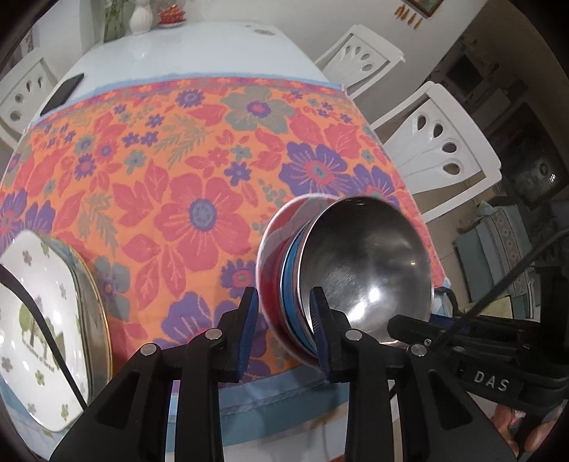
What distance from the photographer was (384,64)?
1.663 ft

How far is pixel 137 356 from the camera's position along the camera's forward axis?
58 mm

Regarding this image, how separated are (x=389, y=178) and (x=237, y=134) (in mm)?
250

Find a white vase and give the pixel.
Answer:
[141, 17]

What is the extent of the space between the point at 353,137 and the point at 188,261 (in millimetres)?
329

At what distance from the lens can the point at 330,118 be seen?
1.149 feet

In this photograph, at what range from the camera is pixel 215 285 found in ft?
0.64

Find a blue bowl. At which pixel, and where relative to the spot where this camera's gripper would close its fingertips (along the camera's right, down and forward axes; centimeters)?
[290, 280], offset (0.5, -1.0, -0.8)

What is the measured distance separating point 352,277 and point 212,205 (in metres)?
0.16

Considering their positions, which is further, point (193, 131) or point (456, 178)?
point (456, 178)

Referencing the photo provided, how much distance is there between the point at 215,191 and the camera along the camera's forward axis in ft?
0.76

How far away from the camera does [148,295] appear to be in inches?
6.69

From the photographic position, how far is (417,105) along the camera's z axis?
0.49 meters

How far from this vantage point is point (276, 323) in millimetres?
134

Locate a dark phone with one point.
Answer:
[62, 92]

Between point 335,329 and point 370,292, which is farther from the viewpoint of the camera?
point 370,292

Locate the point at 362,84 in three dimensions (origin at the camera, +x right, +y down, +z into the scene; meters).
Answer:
(0.284, -0.543, 0.598)

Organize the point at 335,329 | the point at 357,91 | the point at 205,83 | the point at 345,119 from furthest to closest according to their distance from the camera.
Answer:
the point at 357,91, the point at 345,119, the point at 205,83, the point at 335,329

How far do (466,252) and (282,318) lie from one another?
6.648ft

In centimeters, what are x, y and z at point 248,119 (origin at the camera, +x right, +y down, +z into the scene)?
(-5.0, -17.7, 29.1)
